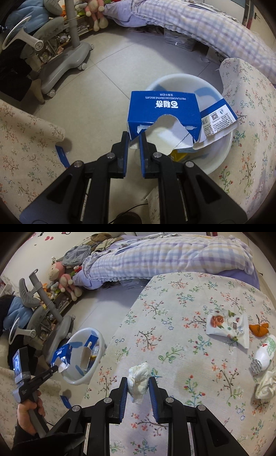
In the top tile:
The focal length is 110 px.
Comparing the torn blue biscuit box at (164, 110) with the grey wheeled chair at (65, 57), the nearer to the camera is the torn blue biscuit box.
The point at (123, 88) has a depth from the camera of 57.6cm.
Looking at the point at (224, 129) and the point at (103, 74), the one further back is the point at (103, 74).
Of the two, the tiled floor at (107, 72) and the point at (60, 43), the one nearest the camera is the tiled floor at (107, 72).
